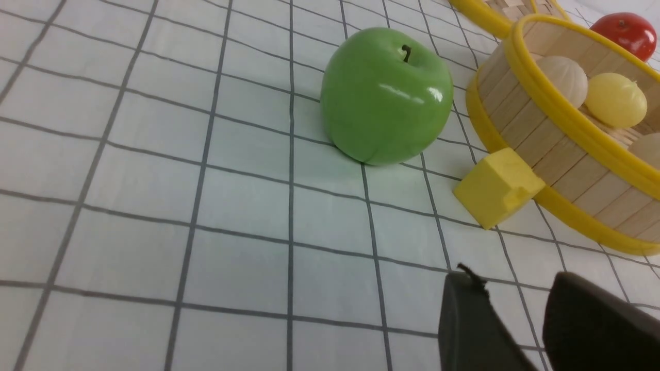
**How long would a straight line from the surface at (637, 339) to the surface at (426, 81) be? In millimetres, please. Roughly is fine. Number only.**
179

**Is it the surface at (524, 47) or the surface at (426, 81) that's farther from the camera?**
surface at (524, 47)

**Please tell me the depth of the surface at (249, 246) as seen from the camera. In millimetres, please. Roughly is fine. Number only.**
216

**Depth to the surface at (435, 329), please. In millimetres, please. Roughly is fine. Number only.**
230

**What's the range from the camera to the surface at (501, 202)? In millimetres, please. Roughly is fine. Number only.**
284

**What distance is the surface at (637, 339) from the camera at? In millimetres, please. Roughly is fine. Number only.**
89

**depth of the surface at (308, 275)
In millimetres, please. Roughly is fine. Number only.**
219

